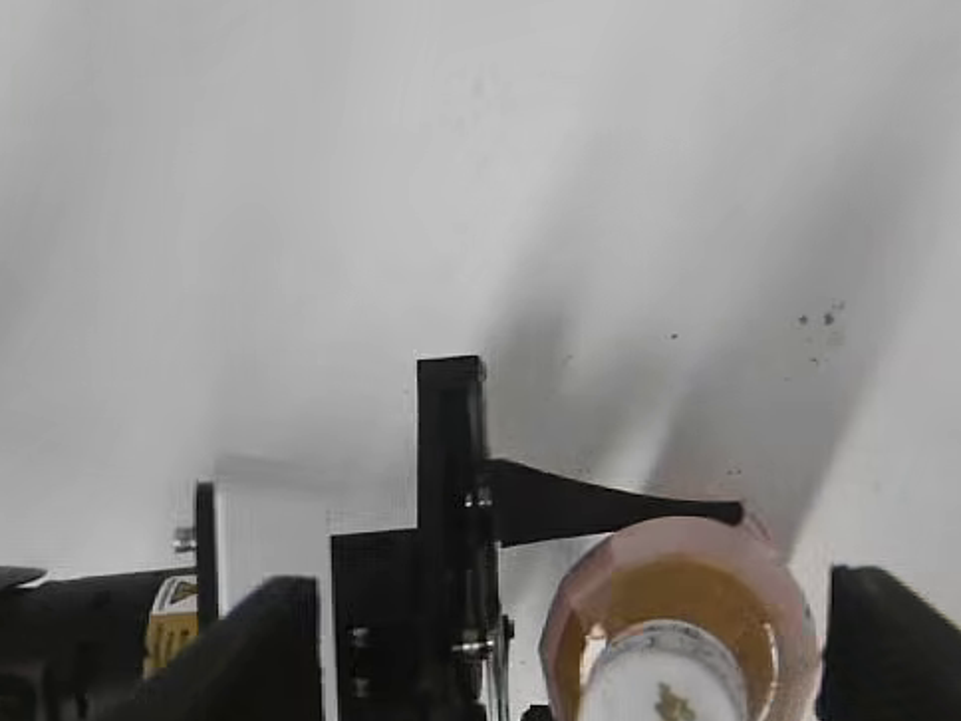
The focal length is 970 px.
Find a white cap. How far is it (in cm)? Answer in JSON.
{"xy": [662, 720], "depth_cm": 16.6}
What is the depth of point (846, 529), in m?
0.38
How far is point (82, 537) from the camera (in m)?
0.43
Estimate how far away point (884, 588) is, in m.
0.11
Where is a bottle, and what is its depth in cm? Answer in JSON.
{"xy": [680, 646], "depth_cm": 17.0}
